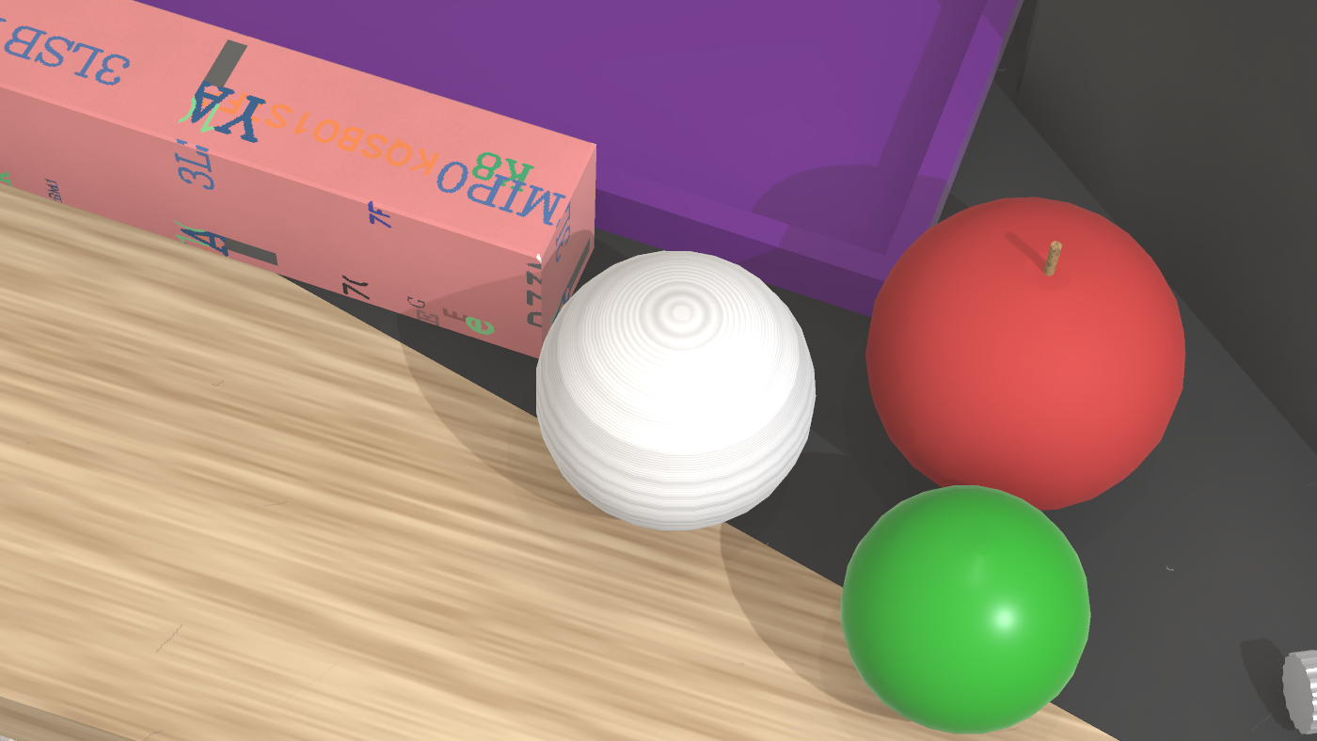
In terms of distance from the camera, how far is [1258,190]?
60.0cm

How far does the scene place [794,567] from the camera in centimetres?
60.7

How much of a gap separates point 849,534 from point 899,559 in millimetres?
61

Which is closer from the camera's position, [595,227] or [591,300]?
[591,300]

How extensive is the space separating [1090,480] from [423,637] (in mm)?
162

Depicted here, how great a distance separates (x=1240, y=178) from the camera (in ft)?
1.983

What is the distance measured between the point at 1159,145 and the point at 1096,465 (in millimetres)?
99

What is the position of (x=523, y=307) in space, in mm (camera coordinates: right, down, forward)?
(-34, -16, 618)

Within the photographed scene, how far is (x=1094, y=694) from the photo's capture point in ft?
1.938

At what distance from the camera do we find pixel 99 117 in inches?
24.25

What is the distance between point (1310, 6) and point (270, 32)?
28.7cm

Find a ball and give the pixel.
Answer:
(674, 390)

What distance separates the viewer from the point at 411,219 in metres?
0.603

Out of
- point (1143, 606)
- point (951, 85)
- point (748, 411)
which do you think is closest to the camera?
point (748, 411)

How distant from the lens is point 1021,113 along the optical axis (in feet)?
2.248

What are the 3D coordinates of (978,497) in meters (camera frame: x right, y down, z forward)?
(0.072, 0.029, 0.559)

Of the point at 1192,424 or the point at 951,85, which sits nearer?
the point at 1192,424

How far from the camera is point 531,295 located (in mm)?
612
